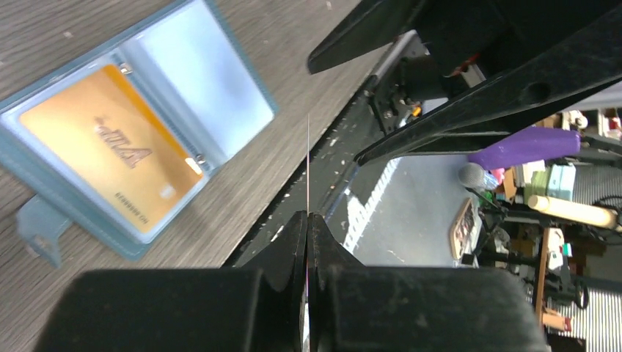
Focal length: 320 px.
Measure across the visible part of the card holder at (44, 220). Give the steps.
Actual size ≈ 15.8 cm
Opposite edges: (23, 206), (255, 72)
Size in pixels = √((255 − 23)² + (206 − 72)²) = 268 px
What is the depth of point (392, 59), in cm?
44.0
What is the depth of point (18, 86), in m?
0.154
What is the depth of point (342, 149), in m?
0.363
